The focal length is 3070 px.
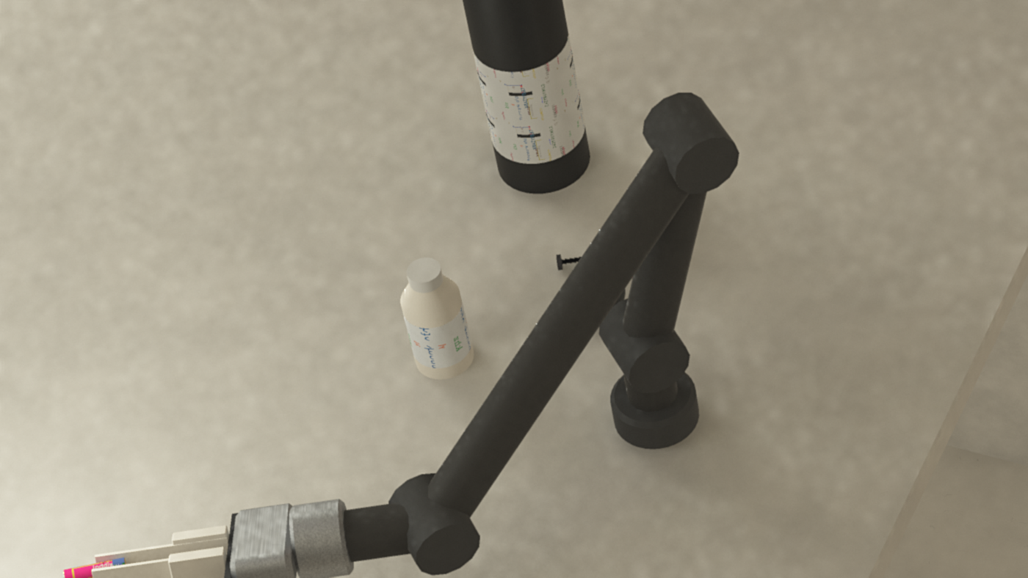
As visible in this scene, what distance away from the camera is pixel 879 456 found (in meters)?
2.58

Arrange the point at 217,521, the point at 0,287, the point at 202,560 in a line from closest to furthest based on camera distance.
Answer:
the point at 202,560, the point at 217,521, the point at 0,287

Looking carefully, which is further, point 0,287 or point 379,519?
point 0,287

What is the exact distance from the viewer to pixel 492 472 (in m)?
2.46

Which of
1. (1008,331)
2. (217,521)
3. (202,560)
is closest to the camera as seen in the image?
(202,560)

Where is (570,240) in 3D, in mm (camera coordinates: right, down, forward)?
(52, -45, 2811)

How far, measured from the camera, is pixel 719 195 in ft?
9.26

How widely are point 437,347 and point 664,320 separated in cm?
24.4

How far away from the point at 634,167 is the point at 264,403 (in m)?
0.42

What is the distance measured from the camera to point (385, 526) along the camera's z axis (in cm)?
245.7

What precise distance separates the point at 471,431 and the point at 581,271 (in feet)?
0.51

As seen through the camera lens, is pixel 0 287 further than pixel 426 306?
Yes

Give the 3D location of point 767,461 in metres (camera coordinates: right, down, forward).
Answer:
(0.214, 0.146, 2.596)

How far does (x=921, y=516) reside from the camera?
358.3 centimetres

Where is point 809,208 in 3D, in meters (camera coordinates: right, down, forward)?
(0.269, -0.073, 2.794)

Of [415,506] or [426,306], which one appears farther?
[426,306]

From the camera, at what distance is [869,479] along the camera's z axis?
2.57 metres

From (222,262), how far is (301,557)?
1.580 ft

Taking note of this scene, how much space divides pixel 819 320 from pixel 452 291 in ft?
1.06

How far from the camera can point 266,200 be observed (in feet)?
9.53

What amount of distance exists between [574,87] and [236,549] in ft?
1.95

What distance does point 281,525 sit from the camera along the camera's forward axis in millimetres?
2478

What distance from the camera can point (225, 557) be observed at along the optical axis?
2.46 m
